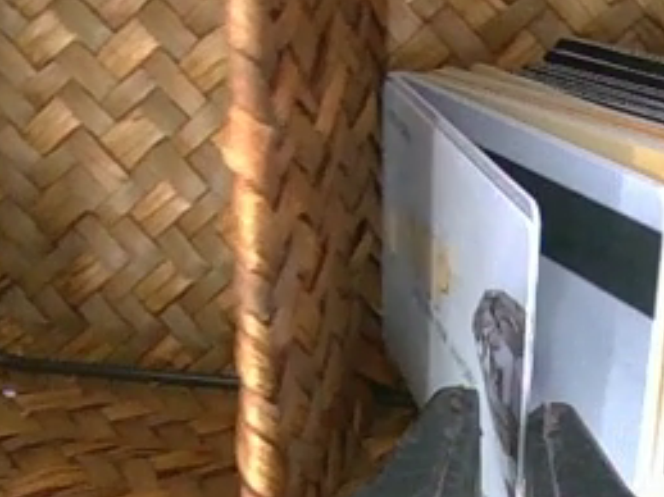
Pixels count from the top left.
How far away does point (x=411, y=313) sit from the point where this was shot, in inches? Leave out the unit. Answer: 7.9
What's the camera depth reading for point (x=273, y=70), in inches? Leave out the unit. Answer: 6.0
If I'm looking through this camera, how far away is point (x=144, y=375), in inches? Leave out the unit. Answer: 9.9
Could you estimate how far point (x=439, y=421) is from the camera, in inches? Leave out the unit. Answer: 5.1
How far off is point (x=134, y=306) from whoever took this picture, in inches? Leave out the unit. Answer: 9.8
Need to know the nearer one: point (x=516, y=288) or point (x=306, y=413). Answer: point (x=516, y=288)
